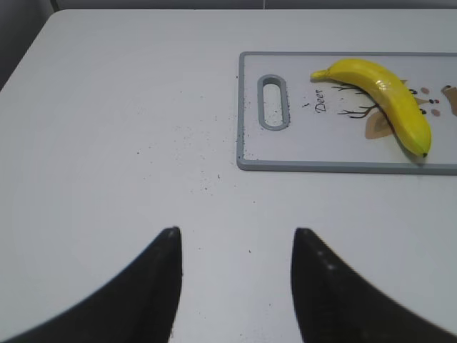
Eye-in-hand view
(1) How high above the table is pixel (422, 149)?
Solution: 1.0 in
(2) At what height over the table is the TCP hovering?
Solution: 8.0 in
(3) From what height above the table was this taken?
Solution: 12.5 in
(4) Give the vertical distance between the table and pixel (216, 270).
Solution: 0.0 in
